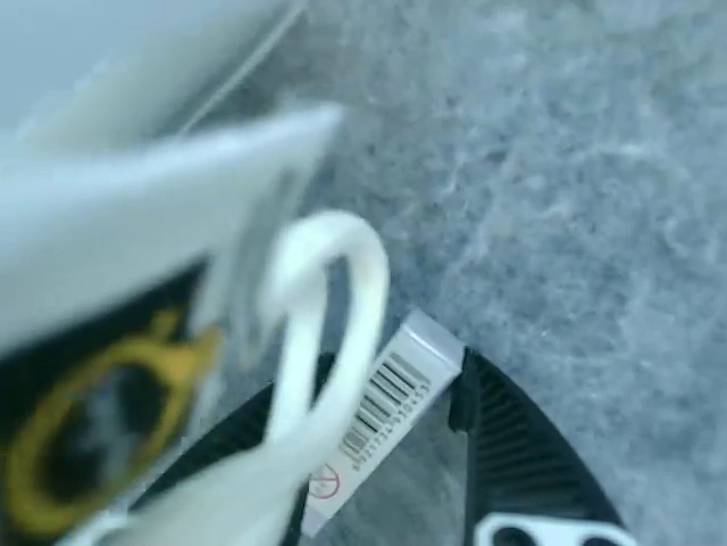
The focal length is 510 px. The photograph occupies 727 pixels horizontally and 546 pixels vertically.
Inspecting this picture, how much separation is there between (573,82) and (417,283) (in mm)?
50

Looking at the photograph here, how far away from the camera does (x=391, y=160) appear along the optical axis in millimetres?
110

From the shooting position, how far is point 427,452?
122 millimetres

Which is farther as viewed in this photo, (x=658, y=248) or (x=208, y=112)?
(x=208, y=112)

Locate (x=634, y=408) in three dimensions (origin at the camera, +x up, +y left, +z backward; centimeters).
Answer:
(-2.8, -5.3, -10.6)

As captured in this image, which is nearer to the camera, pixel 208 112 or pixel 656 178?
pixel 656 178

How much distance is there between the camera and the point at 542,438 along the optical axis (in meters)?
0.09

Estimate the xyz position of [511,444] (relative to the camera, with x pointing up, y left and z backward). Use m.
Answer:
(-0.031, -0.024, -0.093)

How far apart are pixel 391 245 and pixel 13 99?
10.8cm

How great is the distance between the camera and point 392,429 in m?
0.11

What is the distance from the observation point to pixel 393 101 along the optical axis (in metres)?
0.11

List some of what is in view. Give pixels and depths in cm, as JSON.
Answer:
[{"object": "barcode tag", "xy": [381, 414], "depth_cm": 11.3}]

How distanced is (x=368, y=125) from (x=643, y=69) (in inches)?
2.10

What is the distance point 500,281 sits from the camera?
10.9cm

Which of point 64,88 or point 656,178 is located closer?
point 656,178

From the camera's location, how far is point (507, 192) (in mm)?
105

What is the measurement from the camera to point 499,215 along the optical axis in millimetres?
106

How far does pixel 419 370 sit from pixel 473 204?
0.120 ft
